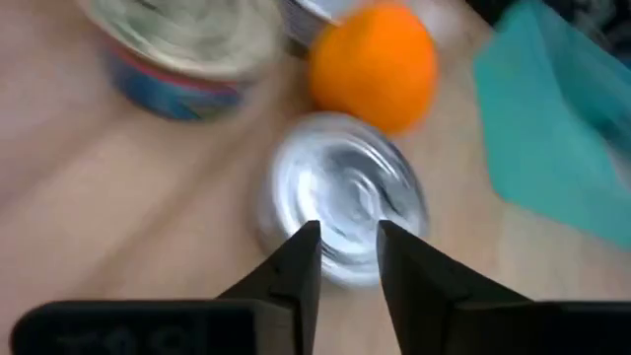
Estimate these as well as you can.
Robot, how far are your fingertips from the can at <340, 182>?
around 4.4 cm
